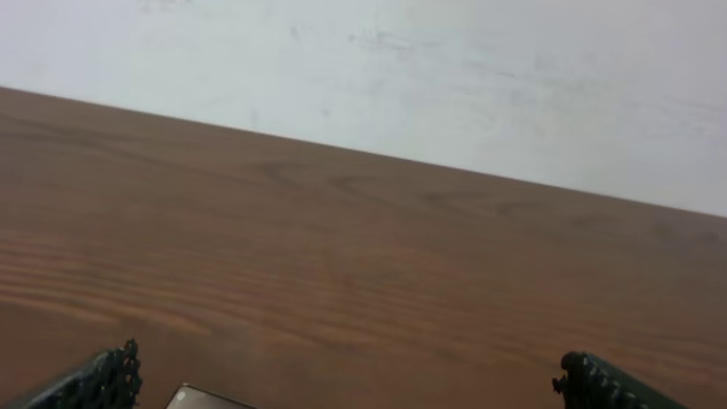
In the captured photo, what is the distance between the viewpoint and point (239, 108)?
57.6cm

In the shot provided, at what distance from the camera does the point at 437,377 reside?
317mm

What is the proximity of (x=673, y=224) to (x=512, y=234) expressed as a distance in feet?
1.037

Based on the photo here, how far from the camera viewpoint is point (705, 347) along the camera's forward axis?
421 millimetres

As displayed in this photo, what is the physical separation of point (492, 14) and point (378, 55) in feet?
0.472

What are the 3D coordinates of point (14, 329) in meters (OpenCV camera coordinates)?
(-0.210, 0.075, 0.271)

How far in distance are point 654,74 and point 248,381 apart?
2.071 ft

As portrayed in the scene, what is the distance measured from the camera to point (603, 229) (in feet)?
1.933

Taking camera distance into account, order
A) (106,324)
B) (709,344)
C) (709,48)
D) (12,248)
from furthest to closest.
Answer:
1. (709,48)
2. (709,344)
3. (12,248)
4. (106,324)

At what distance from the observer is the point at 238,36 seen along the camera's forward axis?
532mm

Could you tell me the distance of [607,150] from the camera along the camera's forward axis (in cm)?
66.4

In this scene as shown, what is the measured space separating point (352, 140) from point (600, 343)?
37.2 centimetres

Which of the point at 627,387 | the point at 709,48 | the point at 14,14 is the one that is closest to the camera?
the point at 627,387

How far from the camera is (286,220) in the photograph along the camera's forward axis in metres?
0.439

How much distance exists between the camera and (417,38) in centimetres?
55.5

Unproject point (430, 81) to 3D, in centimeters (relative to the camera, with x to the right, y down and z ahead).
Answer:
(8.4, -15.5, 58.3)

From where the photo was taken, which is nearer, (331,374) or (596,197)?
(331,374)

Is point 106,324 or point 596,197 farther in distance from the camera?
point 596,197

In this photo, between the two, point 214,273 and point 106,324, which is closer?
point 106,324

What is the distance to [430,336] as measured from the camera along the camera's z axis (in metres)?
0.351

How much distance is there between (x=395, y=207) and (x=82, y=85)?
15.65 inches

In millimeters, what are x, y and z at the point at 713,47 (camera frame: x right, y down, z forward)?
(456, -205, 601)

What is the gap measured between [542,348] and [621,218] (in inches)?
14.08
